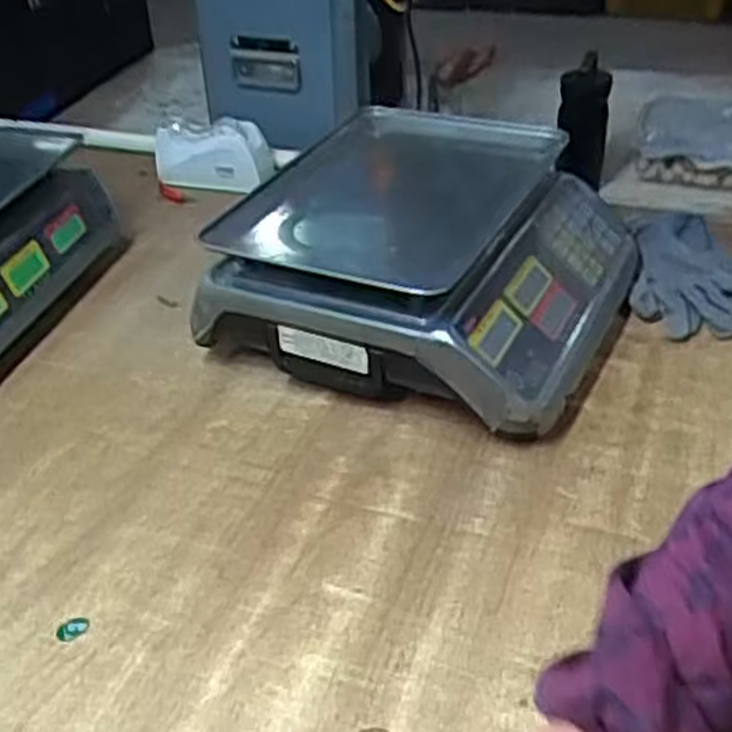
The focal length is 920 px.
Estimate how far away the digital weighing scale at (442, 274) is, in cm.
87.7
